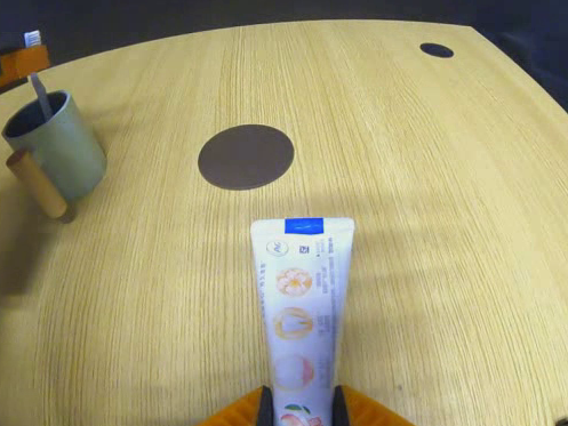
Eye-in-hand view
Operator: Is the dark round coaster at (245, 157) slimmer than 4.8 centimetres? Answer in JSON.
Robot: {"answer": false}
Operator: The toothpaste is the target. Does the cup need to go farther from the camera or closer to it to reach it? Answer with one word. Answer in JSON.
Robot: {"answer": "closer"}
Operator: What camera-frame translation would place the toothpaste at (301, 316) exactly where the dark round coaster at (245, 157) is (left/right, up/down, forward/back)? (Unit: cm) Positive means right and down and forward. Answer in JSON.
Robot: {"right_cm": -5.0, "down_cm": -11.6, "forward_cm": 22.0}
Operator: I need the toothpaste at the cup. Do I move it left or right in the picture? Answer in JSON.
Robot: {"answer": "left"}
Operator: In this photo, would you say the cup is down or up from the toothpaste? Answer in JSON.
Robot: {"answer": "up"}
